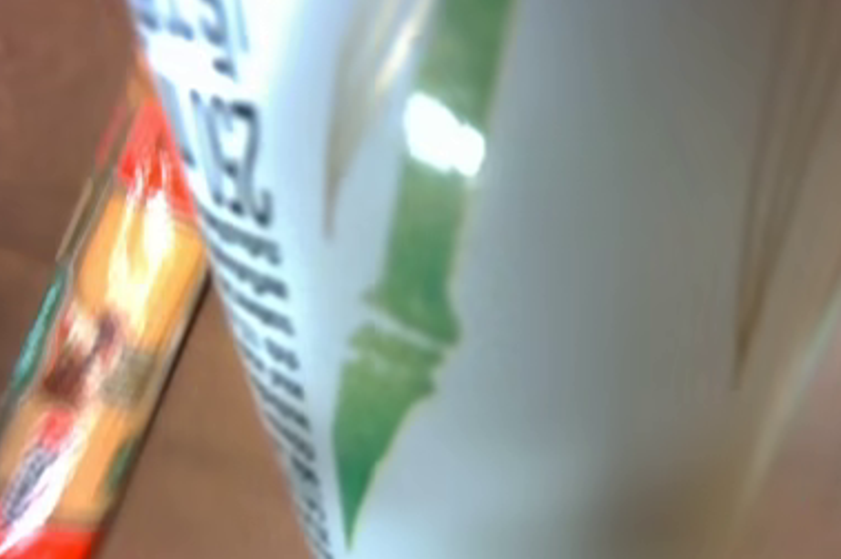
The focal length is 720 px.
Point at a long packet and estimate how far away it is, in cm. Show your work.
Position in the image: (76, 409)
Edges: (28, 336), (161, 391)
Size in the image = sqrt((161 - 28)^2 + (391 - 336)^2) = 144 px
Real size ≈ 7.6 cm
Distance from the camera = focal length * real size / size in the image = 720 * 7.6 / 144 = 38.0 cm
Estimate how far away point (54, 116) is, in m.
0.418
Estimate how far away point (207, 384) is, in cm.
39.6
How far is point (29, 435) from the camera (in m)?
0.380
